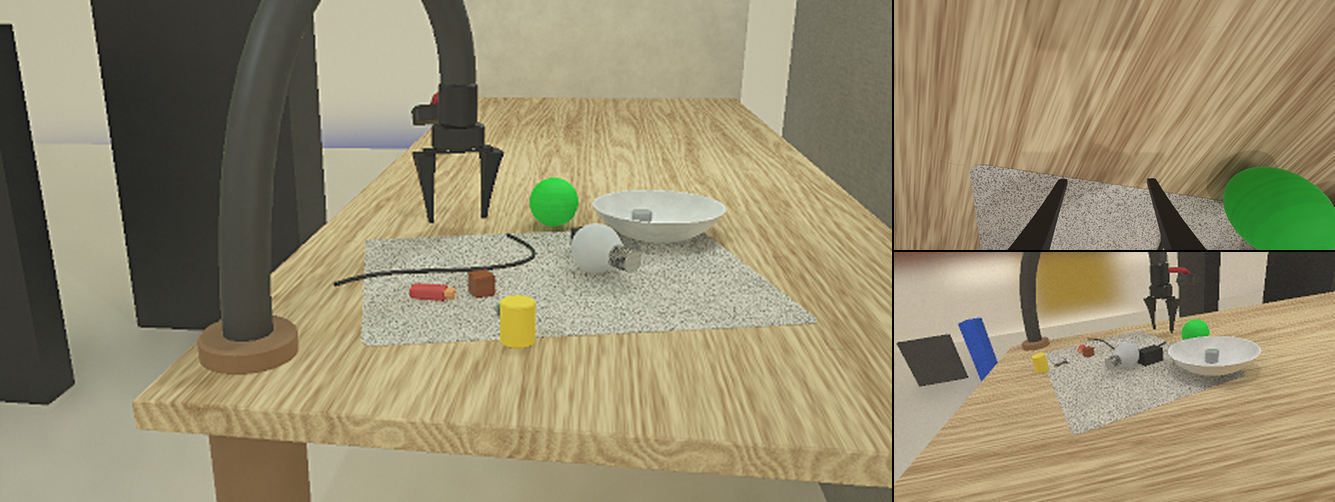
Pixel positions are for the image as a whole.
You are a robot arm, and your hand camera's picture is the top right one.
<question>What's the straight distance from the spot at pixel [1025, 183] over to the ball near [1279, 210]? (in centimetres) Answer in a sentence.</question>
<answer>The vector from the spot at pixel [1025, 183] to the ball near [1279, 210] has a length of 20.0 cm.</answer>
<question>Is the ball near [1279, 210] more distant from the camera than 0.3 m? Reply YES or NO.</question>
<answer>NO.</answer>
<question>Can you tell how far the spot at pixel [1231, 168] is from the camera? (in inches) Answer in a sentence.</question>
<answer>The range from the camera to the spot at pixel [1231, 168] is 6.4 in.</answer>
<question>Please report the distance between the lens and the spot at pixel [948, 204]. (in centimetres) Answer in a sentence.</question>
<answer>In this image, the depth of the spot at pixel [948, 204] is roughly 17.5 cm.</answer>
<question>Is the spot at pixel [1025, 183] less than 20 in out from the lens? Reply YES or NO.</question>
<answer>YES.</answer>
